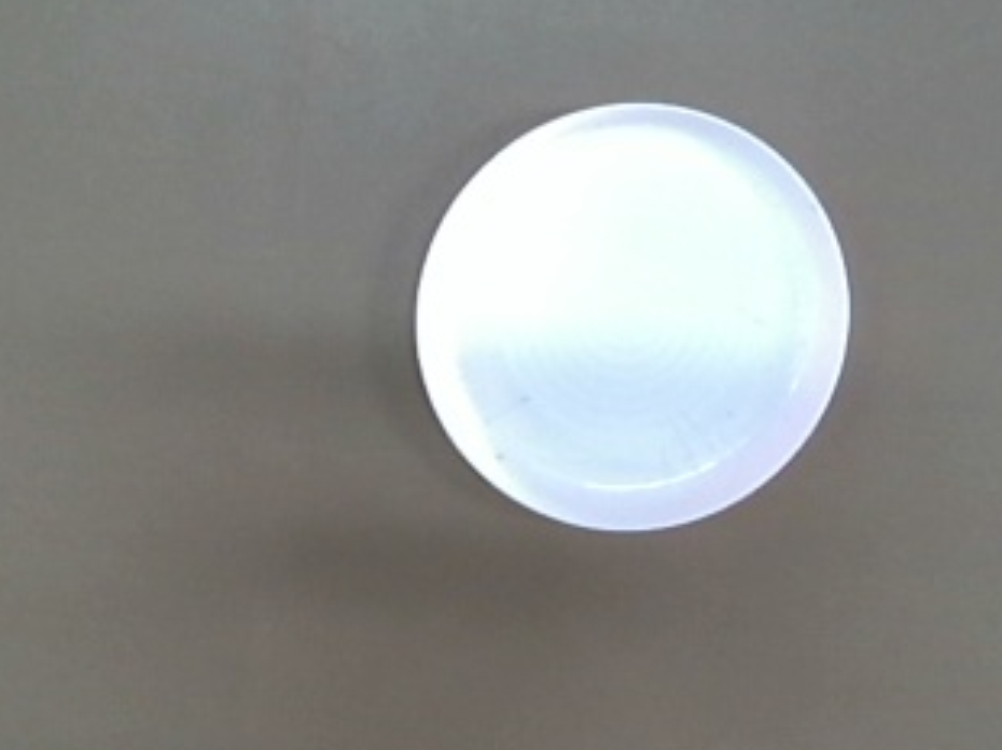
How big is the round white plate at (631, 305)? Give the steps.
Actual span ~ 18.4 cm
Edges: (418, 316), (848, 316)
Span in pixels = 848 - 418 = 430 px
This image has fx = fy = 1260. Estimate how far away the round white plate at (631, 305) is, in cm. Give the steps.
Distance = focal length * actual span / span in pixels = 1260 * 18.4 / 430 = 53.9 cm
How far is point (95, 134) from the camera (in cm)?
53.0
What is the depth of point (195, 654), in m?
0.58
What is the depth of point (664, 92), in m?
0.53
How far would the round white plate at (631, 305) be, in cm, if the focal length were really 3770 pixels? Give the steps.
Distance = focal length * actual span / span in pixels = 3770 * 18.4 / 430 = 161.3 cm
